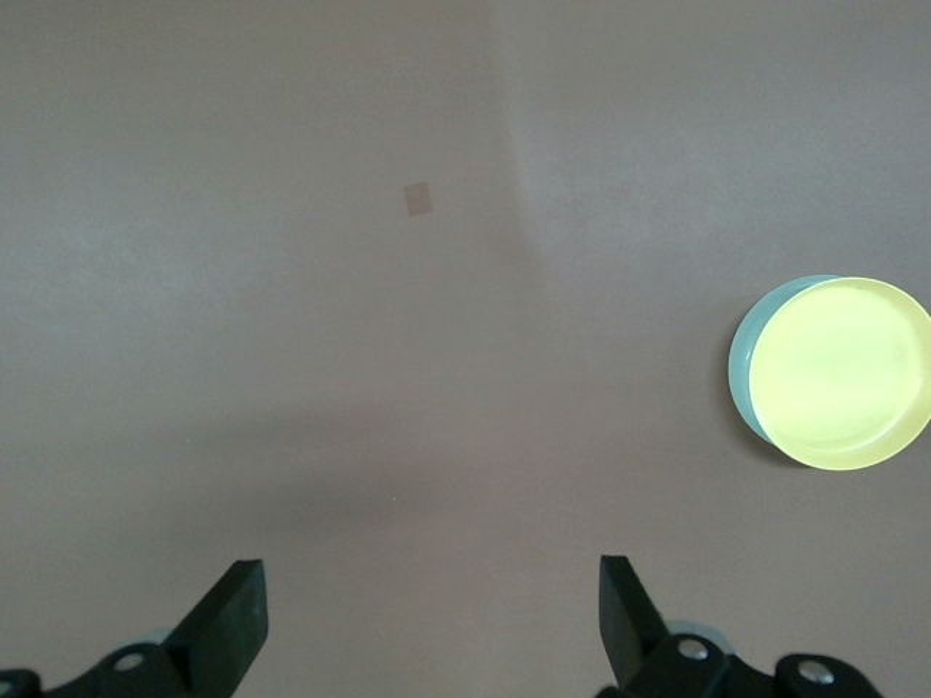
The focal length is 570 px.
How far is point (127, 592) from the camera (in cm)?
59.6
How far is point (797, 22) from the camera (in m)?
0.52
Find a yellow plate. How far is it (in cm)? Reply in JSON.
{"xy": [841, 355], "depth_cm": 54.5}
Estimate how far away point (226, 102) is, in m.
0.54
